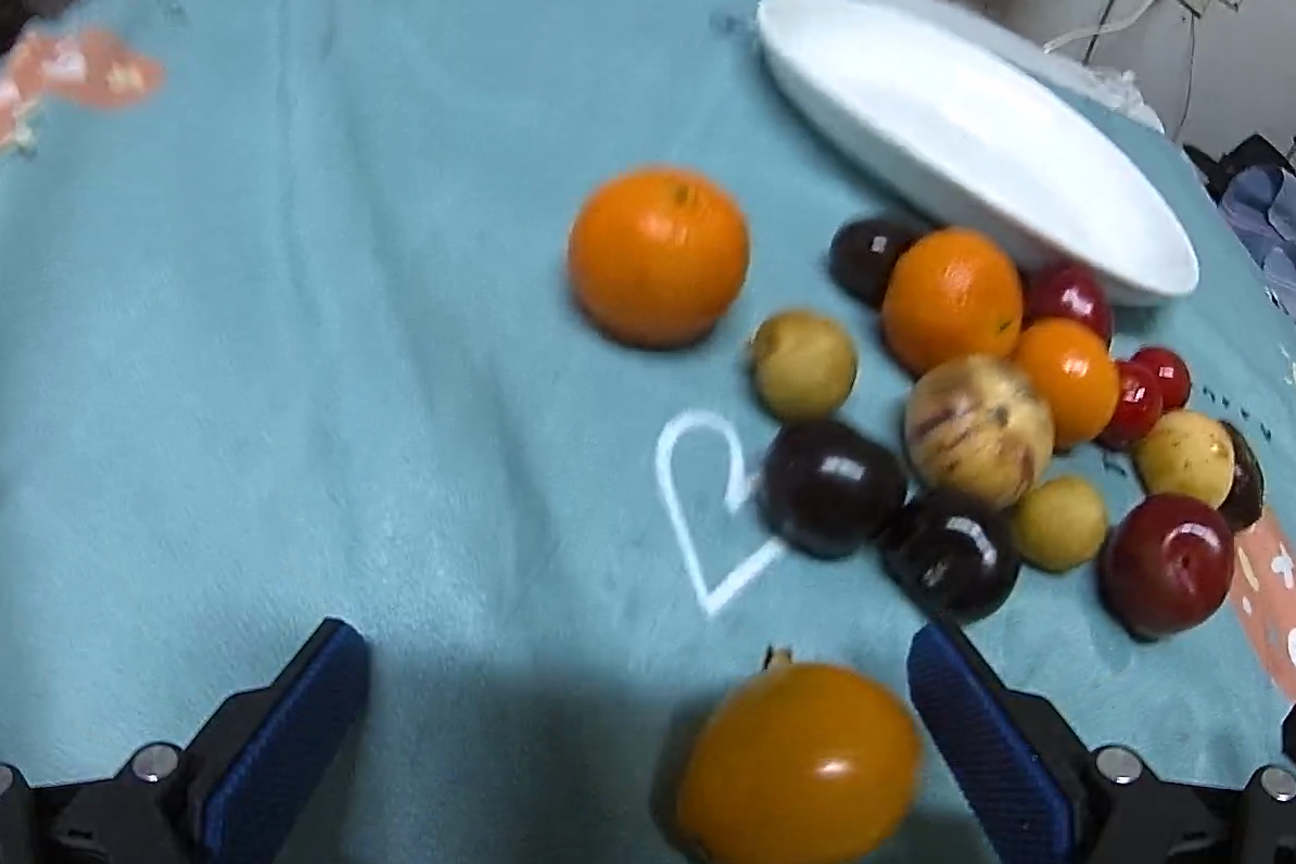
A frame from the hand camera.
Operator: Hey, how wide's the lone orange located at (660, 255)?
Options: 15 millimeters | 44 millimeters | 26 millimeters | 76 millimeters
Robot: 44 millimeters
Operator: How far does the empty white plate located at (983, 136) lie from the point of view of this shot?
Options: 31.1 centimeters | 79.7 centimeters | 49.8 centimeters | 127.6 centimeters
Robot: 31.1 centimeters
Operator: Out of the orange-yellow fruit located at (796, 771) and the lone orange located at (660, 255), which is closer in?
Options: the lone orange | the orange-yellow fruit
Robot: the orange-yellow fruit
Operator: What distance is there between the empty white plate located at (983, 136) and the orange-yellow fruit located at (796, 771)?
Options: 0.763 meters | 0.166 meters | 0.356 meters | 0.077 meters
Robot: 0.356 meters
